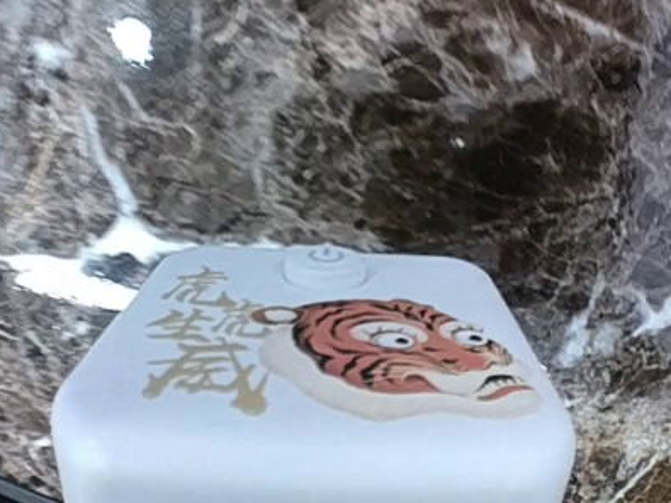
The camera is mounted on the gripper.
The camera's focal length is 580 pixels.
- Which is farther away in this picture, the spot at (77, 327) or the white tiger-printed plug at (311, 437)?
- the spot at (77, 327)
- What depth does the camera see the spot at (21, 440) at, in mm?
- 197 millimetres
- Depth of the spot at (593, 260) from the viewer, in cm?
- 15.1 centimetres
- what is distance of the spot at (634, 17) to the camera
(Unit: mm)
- 136 millimetres
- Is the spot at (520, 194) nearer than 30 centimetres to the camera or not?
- yes
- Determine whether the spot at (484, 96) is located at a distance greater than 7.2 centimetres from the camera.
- yes
